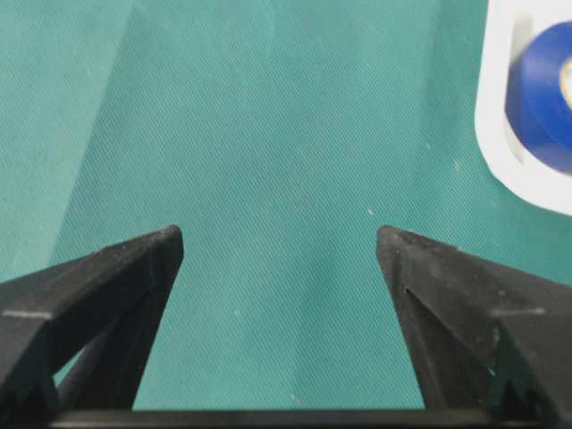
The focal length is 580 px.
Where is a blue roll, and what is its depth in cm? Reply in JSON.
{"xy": [545, 94], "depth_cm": 26.8}
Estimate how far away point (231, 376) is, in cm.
23.0
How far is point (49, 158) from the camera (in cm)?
24.4
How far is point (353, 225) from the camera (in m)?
0.256
